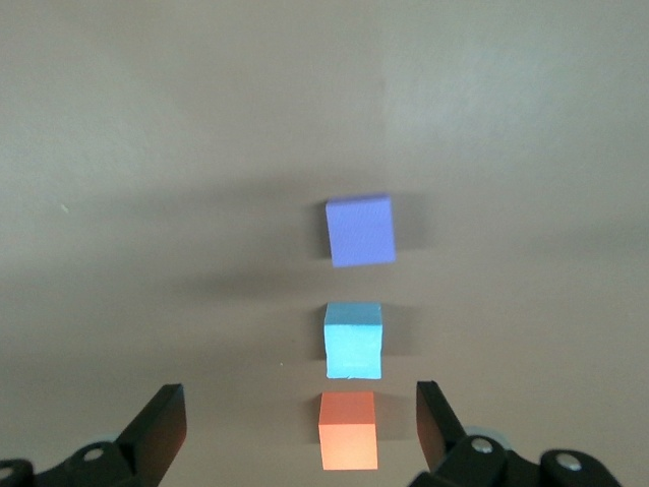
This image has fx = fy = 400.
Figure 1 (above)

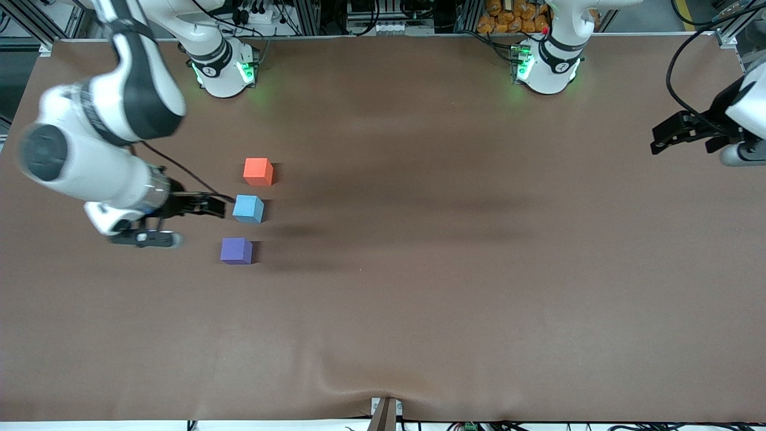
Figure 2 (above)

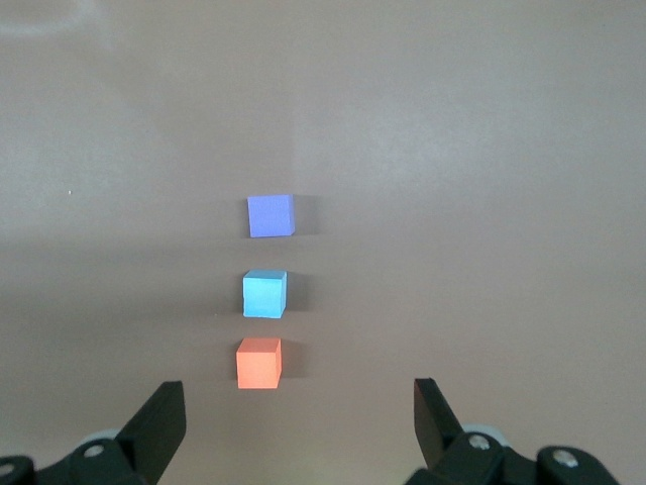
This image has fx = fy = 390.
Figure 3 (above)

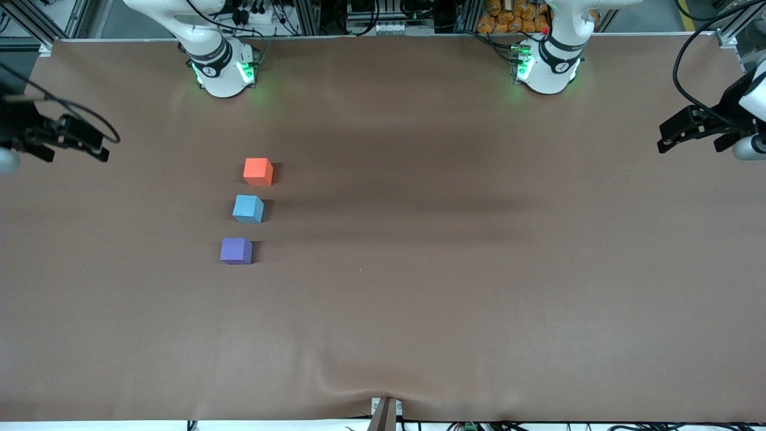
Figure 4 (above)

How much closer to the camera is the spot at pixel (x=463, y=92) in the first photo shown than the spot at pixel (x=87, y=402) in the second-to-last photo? 32.1 cm
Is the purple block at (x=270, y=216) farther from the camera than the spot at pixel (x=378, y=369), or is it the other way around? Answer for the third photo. the spot at pixel (x=378, y=369)
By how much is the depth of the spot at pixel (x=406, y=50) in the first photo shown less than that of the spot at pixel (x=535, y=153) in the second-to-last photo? 23.0 cm
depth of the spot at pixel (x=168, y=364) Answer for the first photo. about 48.7 cm
